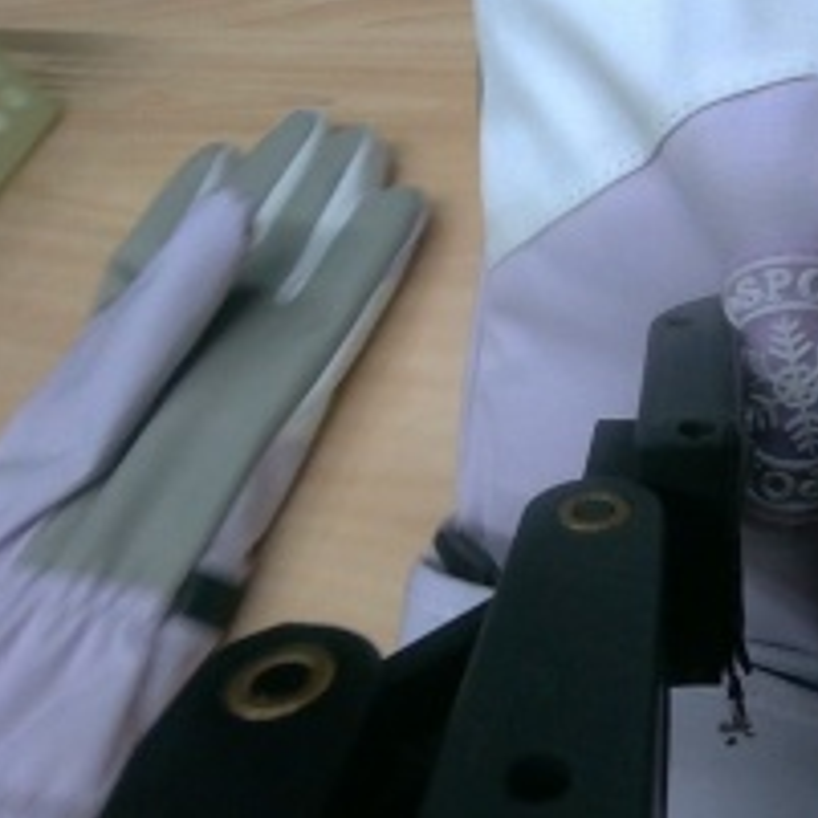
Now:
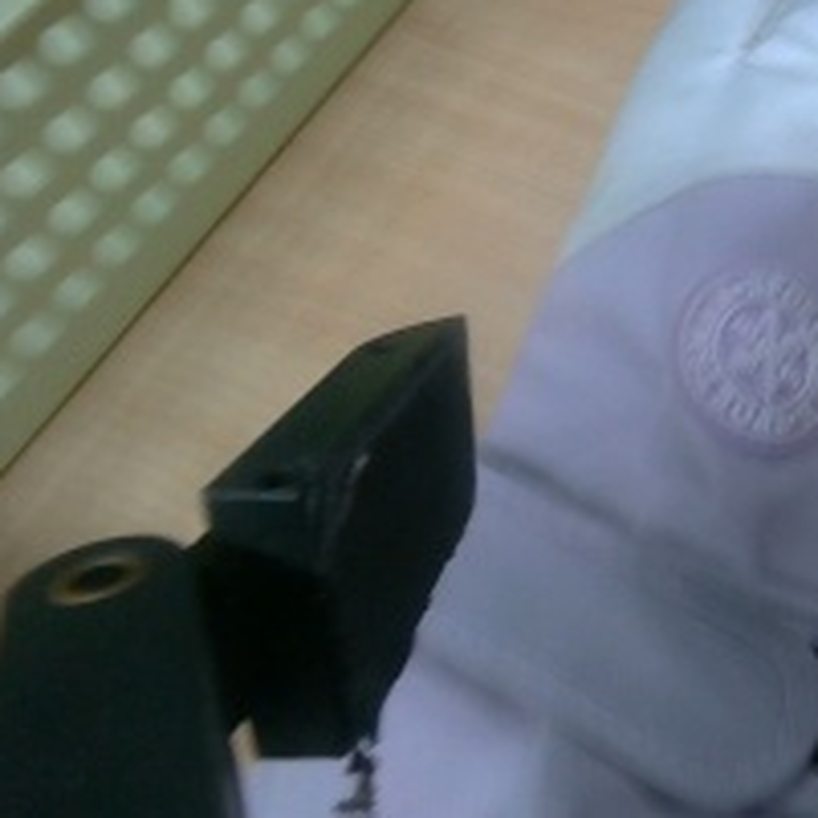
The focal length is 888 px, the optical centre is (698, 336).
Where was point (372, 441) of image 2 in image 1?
on the gripper
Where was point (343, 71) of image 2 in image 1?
out of view
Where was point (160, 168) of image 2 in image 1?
out of view
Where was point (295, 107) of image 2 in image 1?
out of view
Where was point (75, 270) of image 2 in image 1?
out of view
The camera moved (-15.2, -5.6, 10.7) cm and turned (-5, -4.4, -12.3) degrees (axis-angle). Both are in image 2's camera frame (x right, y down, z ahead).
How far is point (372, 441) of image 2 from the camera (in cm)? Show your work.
Match in image 1: it moves with the camera, so can't triangulate
Estimated depth ≈ 7.4 cm
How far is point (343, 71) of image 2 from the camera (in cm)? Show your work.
Match in image 1: out of view, so can't triangulate
Estimated depth ≈ 28.6 cm
